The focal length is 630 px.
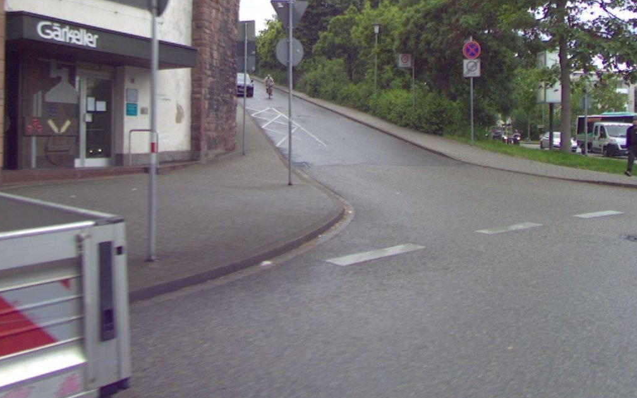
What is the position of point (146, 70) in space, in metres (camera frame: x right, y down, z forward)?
(-4.30, -3.07, 15.14)

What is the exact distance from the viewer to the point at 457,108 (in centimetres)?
2649

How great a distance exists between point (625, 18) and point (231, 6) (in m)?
15.7

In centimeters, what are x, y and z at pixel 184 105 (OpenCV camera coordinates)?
(-363, -243, 1666)

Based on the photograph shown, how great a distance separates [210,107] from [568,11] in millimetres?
12578

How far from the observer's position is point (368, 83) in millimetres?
37369

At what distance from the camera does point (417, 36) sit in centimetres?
2671

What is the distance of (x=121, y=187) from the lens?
1125cm

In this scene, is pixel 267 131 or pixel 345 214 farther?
pixel 267 131

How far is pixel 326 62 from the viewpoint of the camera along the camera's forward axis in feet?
161

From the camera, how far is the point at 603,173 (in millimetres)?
18095

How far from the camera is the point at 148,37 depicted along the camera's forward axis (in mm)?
13311

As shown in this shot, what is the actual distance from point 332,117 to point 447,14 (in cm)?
773

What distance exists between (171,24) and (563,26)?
51.2ft

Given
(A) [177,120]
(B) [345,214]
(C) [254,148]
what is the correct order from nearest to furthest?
(B) [345,214], (A) [177,120], (C) [254,148]

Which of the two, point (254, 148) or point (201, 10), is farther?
point (254, 148)

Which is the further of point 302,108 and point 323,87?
point 323,87

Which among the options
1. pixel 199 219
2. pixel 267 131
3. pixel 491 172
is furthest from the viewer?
pixel 267 131

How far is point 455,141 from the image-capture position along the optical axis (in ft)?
76.3

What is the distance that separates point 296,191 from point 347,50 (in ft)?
108

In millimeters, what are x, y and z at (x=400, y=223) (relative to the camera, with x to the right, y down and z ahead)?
(1127, 325, 9124)

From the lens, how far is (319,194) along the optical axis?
37.0 feet

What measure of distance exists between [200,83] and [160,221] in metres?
9.26
